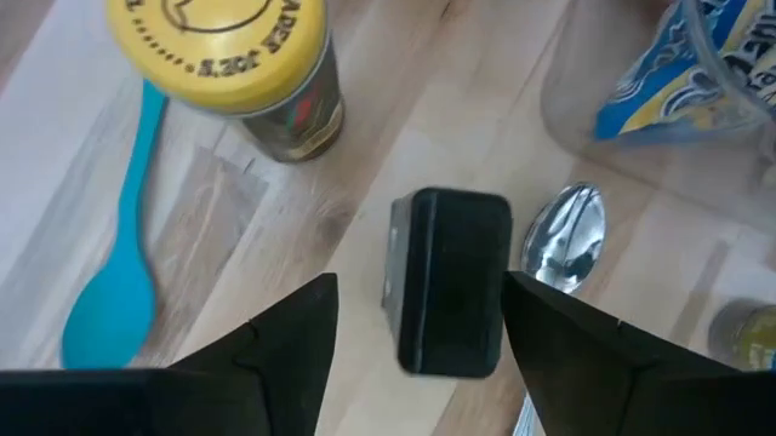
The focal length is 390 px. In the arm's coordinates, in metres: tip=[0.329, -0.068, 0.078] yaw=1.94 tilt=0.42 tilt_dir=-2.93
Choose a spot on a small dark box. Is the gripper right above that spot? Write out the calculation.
Small dark box: at (451, 224)
Spot straight below the gripper: (423, 287)
Offset right in the picture ≈ 0.009 m
Offset up in the picture ≈ 0.019 m
Picture right, in the arm's axes = (cos(yaw), sin(yaw)) = (cos(1.94), sin(1.94)) = (-0.361, 0.933)
Picture up, in the arm's axes = (-sin(yaw), cos(yaw)) = (-0.933, -0.361)
Move = offset right × picture right + offset up × picture up = 0.009 × (-0.361, 0.933) + 0.019 × (-0.933, -0.361) = (-0.021, 0.002) m
New position = tip + move = (0.329, -0.068) + (-0.021, 0.002) = (0.308, -0.066) m
Length of the move = √((-0.021)² + 0.002²) = 0.021 m
Lined up (within 0.02 m)? 0.021 ≥ 0.02, so no
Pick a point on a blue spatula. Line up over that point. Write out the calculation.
Blue spatula: at (112, 315)
Spot straight below the gripper: (423, 287)
Offset right in the picture ≈ -0.134 m
Offset up in the picture ≈ -0.018 m
Picture right, in the arm's axes = (cos(yaw), sin(yaw)) = (cos(1.94), sin(1.94)) = (-0.361, 0.933)
Picture up, in the arm's axes = (-sin(yaw), cos(yaw)) = (-0.933, -0.361)
Move = offset right × picture right + offset up × picture up = -0.134 × (-0.361, 0.933) + (-0.018) × (-0.933, -0.361) = (0.065, -0.119) m
New position = tip + move = (0.329, -0.068) + (0.065, -0.119) = (0.394, -0.187) m
Length of the move = √(0.065² + (-0.119)²) = 0.136 m
Already lined up (within 0.02 m)? 0.136 ≥ 0.02, so no
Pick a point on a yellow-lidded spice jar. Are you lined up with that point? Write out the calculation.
Yellow-lidded spice jar: at (235, 55)
Spot straight below the gripper: (423, 287)
Offset right in the picture ≈ -0.046 m
Offset up in the picture ≈ 0.055 m
Picture right, in the arm's axes = (cos(yaw), sin(yaw)) = (cos(1.94), sin(1.94)) = (-0.361, 0.933)
Picture up, in the arm's axes = (-sin(yaw), cos(yaw)) = (-0.933, -0.361)
Move = offset right × picture right + offset up × picture up = -0.046 × (-0.361, 0.933) + 0.055 × (-0.933, -0.361) = (-0.035, -0.063) m
New position = tip + move = (0.329, -0.068) + (-0.035, -0.063) = (0.294, -0.131) m
Length of the move = √((-0.035)² + (-0.063)²) = 0.072 m
Lined up (within 0.02 m)? 0.072 ≥ 0.02, so no
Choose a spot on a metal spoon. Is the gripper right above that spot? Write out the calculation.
Metal spoon: at (566, 231)
Spot straight below the gripper: (423, 287)
Offset right in the picture ≈ 0.076 m
Offset up in the picture ≈ 0.019 m
Picture right, in the arm's axes = (cos(yaw), sin(yaw)) = (cos(1.94), sin(1.94)) = (-0.361, 0.933)
Picture up, in the arm's axes = (-sin(yaw), cos(yaw)) = (-0.933, -0.361)
Move = offset right × picture right + offset up × picture up = 0.076 × (-0.361, 0.933) + 0.019 × (-0.933, -0.361) = (-0.045, 0.064) m
New position = tip + move = (0.329, -0.068) + (-0.045, 0.064) = (0.284, -0.004) m
Length of the move = √((-0.045)² + 0.064²) = 0.078 m
Lined up (within 0.02 m)? 0.078 ≥ 0.02, so no
